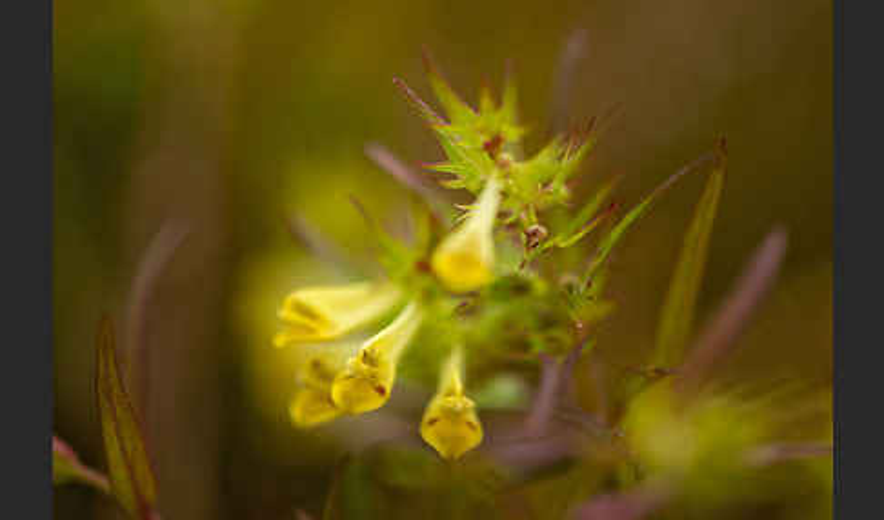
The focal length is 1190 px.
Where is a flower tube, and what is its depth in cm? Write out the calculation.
Pixel: (333, 311)
Endpoints: (273, 339), (399, 291)
Apparent span = √((399 − 273)² + (339 − 291)²) = 135 px
Physical span ≈ 1.4 cm
Distance from the camera = focal length × physical span / apparent span = 1190 × 1.4 / 135 = 12.3 cm
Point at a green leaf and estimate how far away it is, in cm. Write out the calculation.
Pixel: (688, 277)
Endpoints: (663, 366), (723, 160)
Apparent span = √((723 − 663)² + (366 − 160)²) = 215 px
Physical span ≈ 2.3 cm
Distance from the camera = focal length × physical span / apparent span = 1190 × 2.3 / 215 = 12.7 cm
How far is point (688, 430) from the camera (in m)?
0.15
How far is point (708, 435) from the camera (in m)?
0.15
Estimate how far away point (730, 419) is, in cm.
15.1
